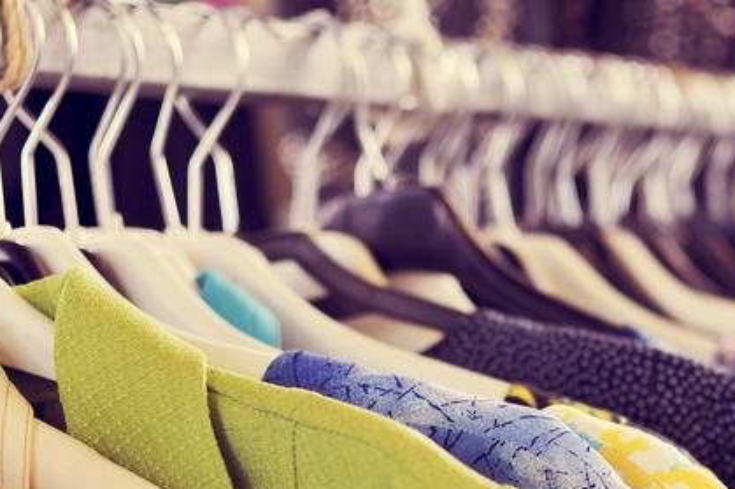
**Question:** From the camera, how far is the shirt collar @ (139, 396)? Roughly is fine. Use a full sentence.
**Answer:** The shirt collar @ (139, 396) lies at roughly 0.91 metres from the camera.

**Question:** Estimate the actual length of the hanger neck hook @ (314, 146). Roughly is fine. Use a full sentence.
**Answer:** The overall length of the hanger neck hook @ (314, 146) works out to 0.13 metres.

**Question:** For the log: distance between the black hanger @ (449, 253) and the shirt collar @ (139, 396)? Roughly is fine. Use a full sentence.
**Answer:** The segment joining the black hanger @ (449, 253) and the shirt collar @ (139, 396) has a length of 0.33 metres.

